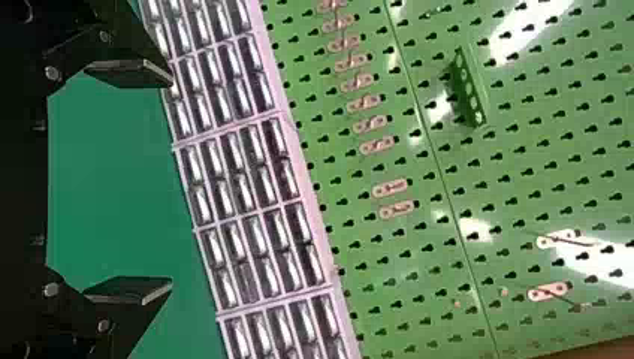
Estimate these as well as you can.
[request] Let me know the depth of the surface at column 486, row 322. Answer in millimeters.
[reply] roughly 678 mm
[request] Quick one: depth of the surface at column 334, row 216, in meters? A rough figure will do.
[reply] roughly 0.73 m
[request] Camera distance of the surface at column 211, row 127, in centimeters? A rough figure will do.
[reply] roughly 61 cm
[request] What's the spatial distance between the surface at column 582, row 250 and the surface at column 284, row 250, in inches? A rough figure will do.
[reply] roughly 24 in
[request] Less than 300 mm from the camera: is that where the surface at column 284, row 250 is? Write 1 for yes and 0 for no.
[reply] 0
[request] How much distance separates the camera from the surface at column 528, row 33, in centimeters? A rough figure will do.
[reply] roughly 69 cm
